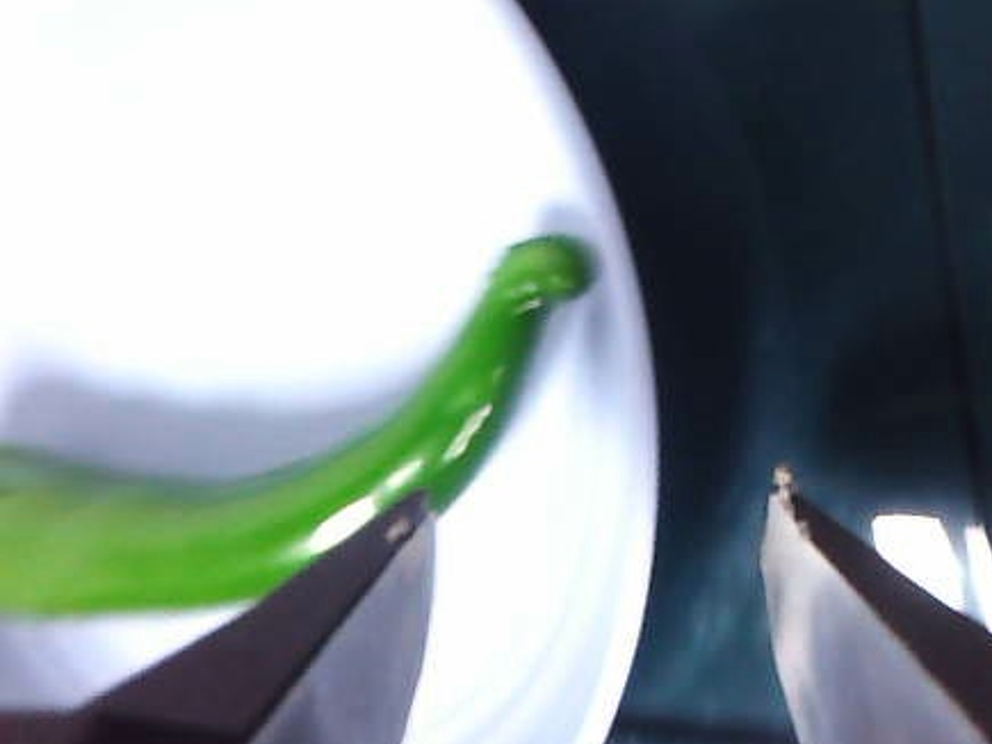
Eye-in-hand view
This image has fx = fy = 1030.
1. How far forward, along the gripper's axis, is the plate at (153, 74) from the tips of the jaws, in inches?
approximately 3.0 inches
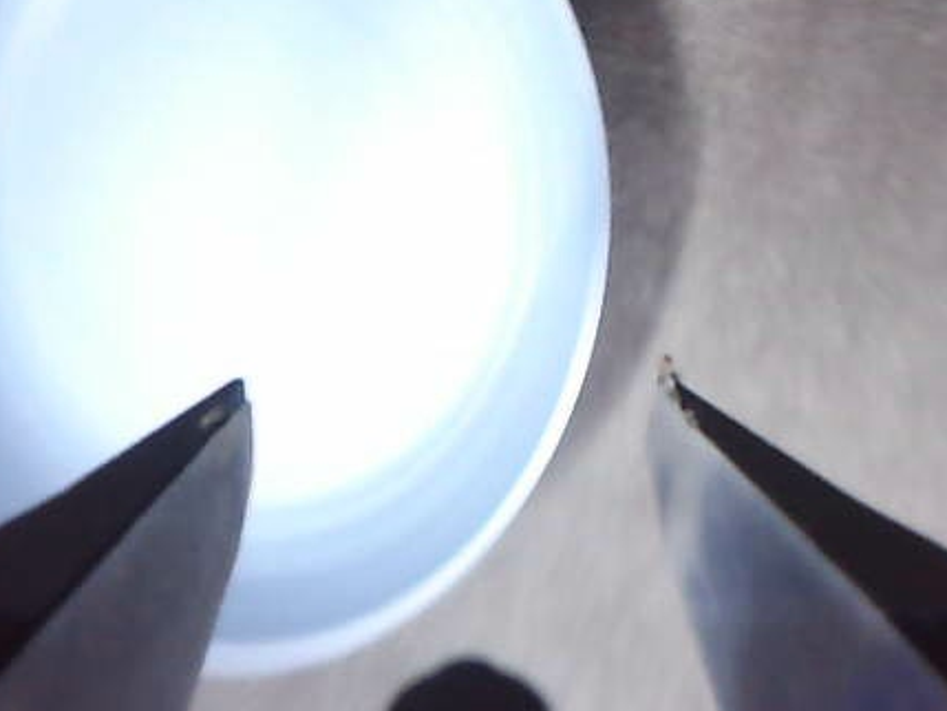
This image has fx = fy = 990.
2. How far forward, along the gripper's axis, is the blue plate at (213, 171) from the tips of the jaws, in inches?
approximately 4.6 inches
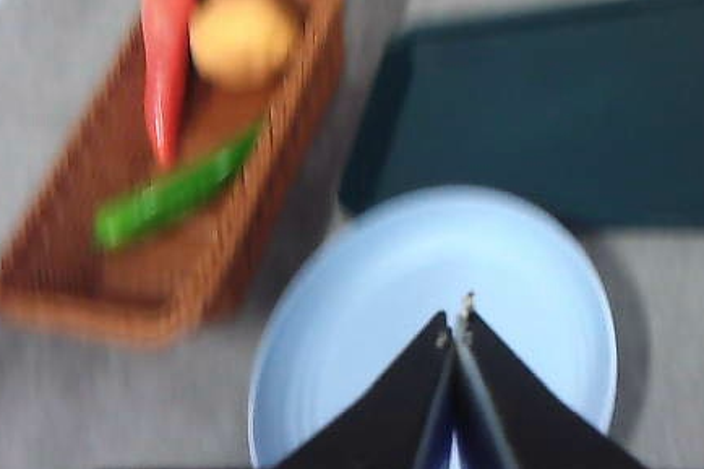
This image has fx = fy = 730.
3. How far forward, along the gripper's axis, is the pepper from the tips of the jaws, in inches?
approximately 13.6 inches
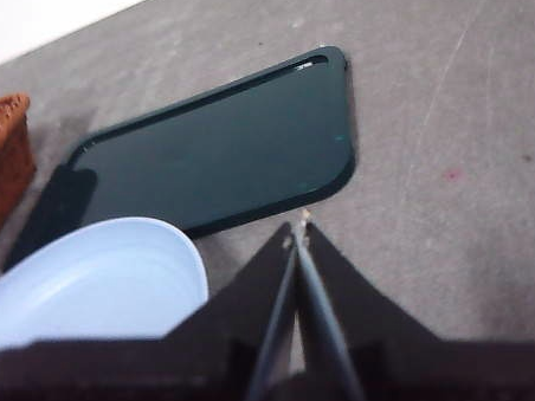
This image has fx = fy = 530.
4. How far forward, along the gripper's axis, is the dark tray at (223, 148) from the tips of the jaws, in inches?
approximately 9.7 inches
